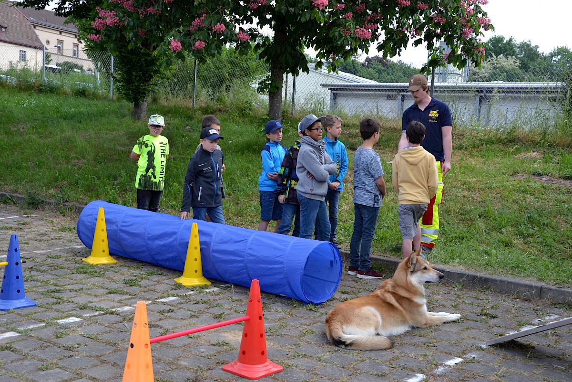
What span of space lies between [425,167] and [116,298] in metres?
3.84

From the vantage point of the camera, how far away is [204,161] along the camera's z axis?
720 cm

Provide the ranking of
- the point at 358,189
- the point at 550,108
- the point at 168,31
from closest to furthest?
the point at 358,189, the point at 168,31, the point at 550,108

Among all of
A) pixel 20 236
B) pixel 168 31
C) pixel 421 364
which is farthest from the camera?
pixel 168 31

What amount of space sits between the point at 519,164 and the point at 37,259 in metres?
8.94

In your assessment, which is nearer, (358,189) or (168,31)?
(358,189)

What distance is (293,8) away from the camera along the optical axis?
9336 millimetres

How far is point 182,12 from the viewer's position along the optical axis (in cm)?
1015

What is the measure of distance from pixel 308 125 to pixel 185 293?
2494mm

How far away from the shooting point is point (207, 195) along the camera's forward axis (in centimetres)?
728

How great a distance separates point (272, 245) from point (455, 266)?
8.79ft

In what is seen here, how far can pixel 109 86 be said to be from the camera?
20.9m

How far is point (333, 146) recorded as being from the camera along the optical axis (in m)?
7.36

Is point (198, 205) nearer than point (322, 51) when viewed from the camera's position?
Yes

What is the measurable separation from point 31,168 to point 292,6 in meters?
7.60

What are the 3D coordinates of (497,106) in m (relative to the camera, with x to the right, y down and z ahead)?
(5.46, -2.17, 13.35)

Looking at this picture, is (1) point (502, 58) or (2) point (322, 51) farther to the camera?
(1) point (502, 58)

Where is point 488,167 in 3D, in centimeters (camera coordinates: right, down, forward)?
(414, -48, 1058)

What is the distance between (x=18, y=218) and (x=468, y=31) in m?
9.81

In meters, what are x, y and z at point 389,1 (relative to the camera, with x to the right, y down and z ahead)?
(2.07, -3.81, 10.39)

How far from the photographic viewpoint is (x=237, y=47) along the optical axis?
9703mm

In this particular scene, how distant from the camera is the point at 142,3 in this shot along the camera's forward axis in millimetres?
9969

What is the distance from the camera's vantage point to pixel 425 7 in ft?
34.0
